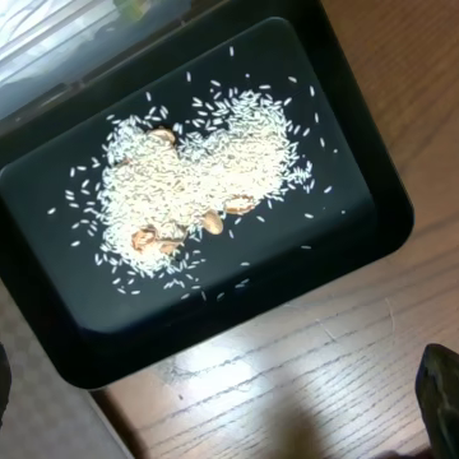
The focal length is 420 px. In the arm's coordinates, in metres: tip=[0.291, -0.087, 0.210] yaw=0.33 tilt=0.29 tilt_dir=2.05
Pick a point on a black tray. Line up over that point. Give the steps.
Black tray: at (107, 332)
Where the gripper would land: (222, 234)
Offset right in the picture ≈ -0.090 m
Offset up in the picture ≈ -0.082 m
Picture right, in the arm's axes = (cos(yaw), sin(yaw)) = (cos(0.33), sin(0.33)) = (0.946, 0.324)
Picture up, in the arm's axes = (-sin(yaw), cos(yaw)) = (-0.324, 0.946)
Move = offset right × picture right + offset up × picture up = -0.090 × (0.946, 0.324) + (-0.082) × (-0.324, 0.946) = (-0.059, -0.107) m
Target = tip + move = (0.291, -0.087) + (-0.059, -0.107) = (0.232, -0.194) m
Distance to move = √((-0.059)² + (-0.107)²) = 0.122 m
Lined up already (within 0.02 m)? 0.122 ≥ 0.02, so no
